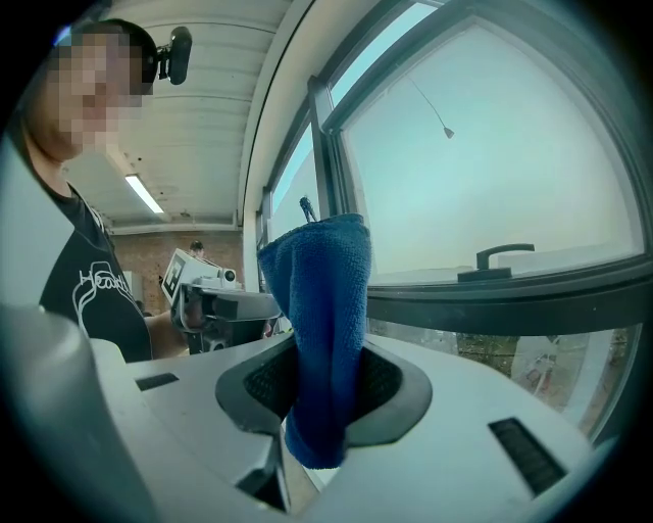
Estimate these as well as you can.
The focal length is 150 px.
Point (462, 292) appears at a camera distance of 10 inches.
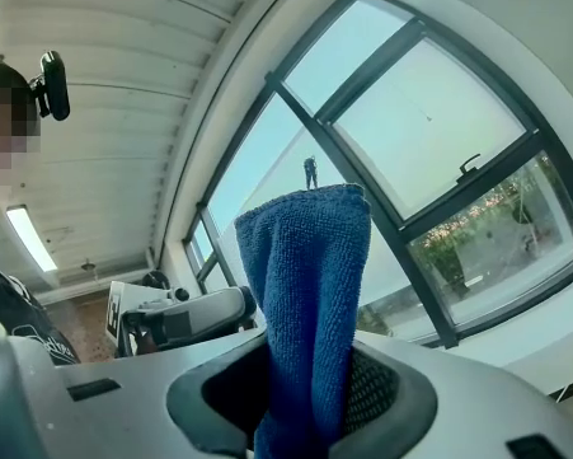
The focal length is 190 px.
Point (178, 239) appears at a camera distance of 115 inches.
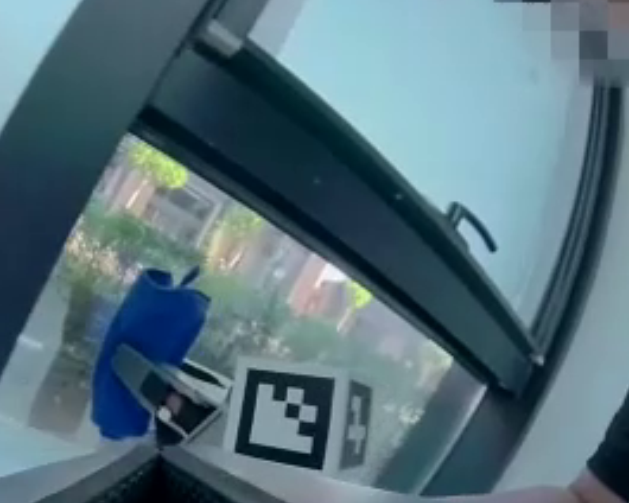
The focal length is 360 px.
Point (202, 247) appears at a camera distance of 16 inches.
